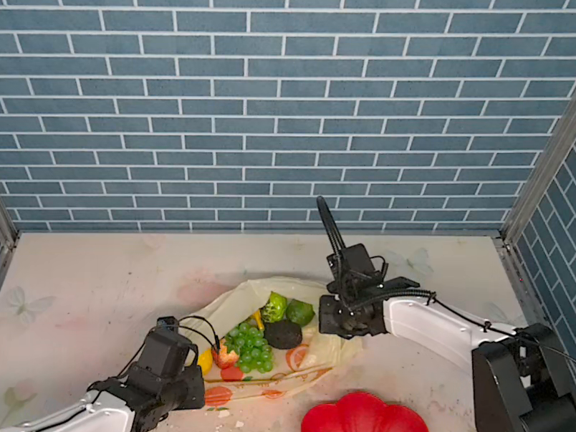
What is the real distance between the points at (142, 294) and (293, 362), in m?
0.353
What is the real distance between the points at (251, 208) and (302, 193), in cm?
12.3
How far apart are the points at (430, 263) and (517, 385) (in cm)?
68.3
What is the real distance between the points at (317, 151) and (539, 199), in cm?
51.7
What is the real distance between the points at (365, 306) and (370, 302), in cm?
1.7
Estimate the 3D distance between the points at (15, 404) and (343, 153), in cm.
80.8
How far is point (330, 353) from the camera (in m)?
0.990
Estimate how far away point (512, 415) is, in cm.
53.2
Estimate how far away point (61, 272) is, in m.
1.158
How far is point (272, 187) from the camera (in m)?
1.173
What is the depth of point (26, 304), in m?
1.107
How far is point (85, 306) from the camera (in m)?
1.097
